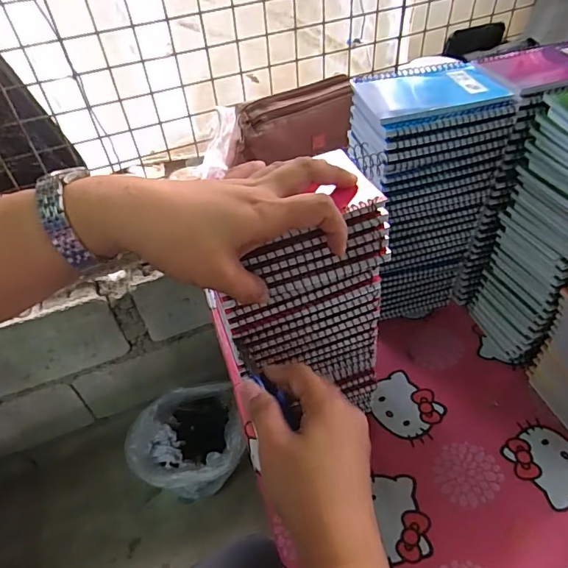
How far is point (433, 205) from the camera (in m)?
0.475
